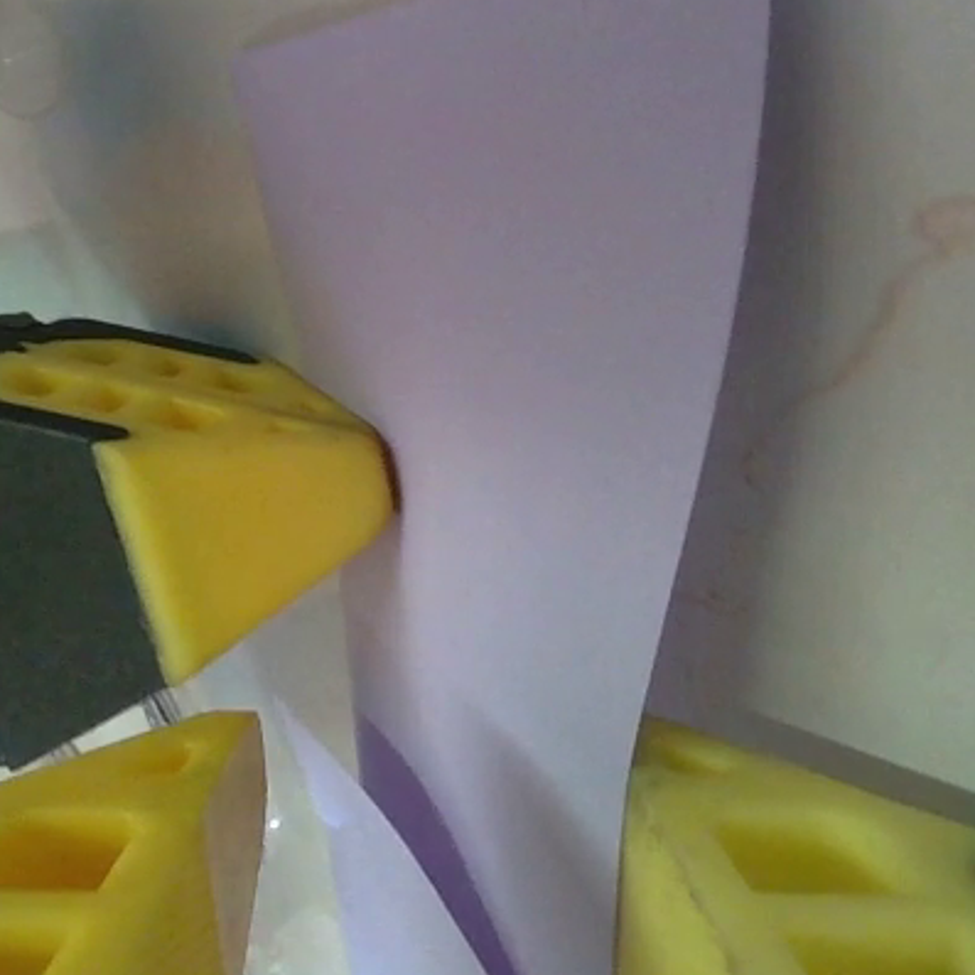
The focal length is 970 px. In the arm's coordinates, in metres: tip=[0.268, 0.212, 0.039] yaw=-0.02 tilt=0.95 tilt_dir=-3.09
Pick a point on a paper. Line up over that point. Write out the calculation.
Paper: at (504, 160)
Spot straight below the gripper: (625, 642)
Gap right in the image ≈ -0.024 m
Gap up in the image ≈ 0.049 m
Image right, in the arm's axes = (cos(yaw), sin(yaw)) = (cos(-0.02), sin(-0.02)) = (1.000, -0.020)
Image up, in the arm's axes = (-sin(yaw), cos(yaw)) = (0.020, 1.000)
Move = gap right × image right + gap up × image up = -0.024 × (1.000, -0.020) + 0.049 × (0.020, 1.000) = (-0.023, 0.049) m
Goal = tip + move = (0.268, 0.212) + (-0.023, 0.049) = (0.245, 0.261) m
Length of the move = √((-0.023)² + 0.049²) = 0.054 m
Already lined up (within 0.02 m)? 0.054 ≥ 0.02, so no
